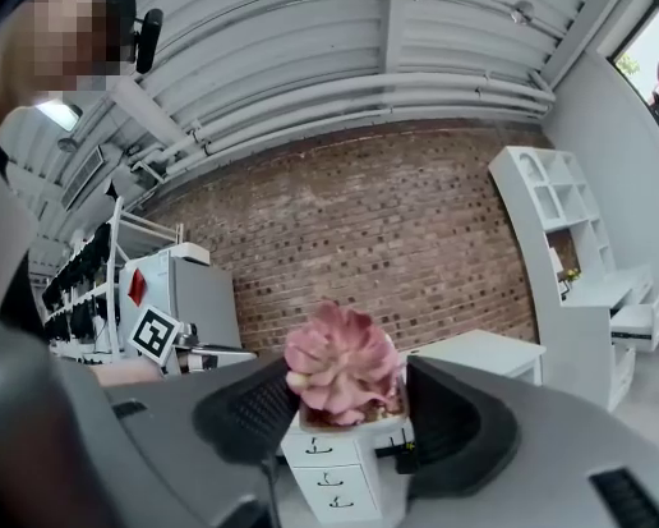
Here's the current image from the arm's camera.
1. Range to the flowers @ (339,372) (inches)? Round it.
3 in
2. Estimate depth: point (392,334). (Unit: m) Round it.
1.15 m
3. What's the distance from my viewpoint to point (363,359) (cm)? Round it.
8 cm
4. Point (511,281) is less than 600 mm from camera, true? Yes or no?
no
